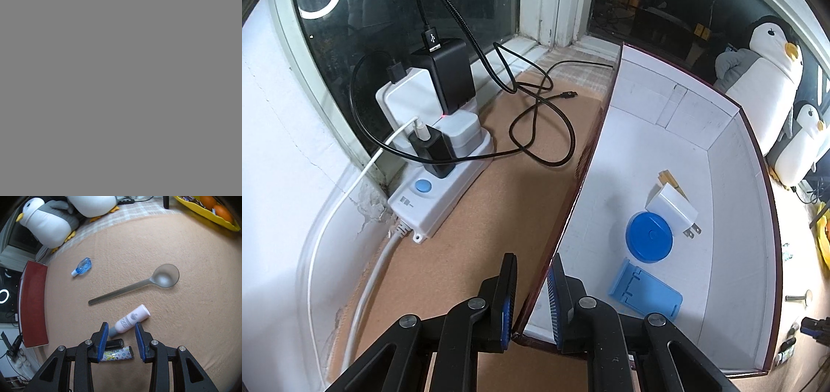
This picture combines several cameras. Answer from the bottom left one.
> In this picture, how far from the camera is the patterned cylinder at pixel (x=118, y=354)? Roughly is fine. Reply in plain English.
The patterned cylinder at pixel (x=118, y=354) sits about 135 millimeters away.
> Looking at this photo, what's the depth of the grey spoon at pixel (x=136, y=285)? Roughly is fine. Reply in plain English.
145 millimeters, roughly.
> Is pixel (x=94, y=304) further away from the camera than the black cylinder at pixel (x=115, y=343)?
yes
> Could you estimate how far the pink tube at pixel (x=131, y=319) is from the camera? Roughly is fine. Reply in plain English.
The depth is 126 millimeters.
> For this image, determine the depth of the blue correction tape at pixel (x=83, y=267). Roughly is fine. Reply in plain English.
I'd say 181 millimeters.
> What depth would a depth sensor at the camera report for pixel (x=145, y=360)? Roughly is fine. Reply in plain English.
It's 62 millimeters away.
